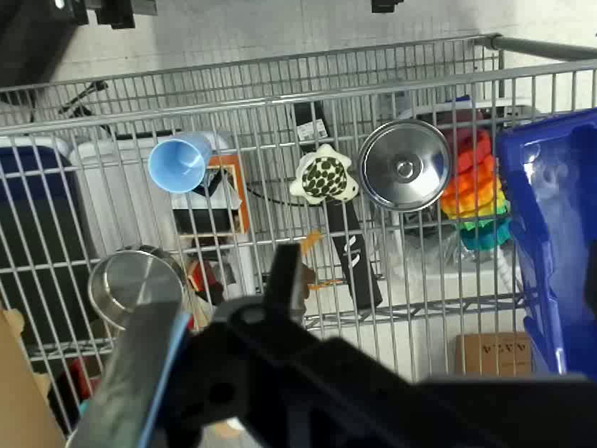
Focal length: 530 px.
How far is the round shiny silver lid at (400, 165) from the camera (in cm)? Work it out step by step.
True size: about 9.3 cm
Edges: (358, 165), (451, 165)
Size in pixels = 451 - 358 = 93 px
Depth = focal length * true size / size in pixels = 530 * 9.3 / 93 = 53.0 cm
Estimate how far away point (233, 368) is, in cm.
11.4
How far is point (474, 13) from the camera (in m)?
1.175
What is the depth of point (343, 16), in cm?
119.7
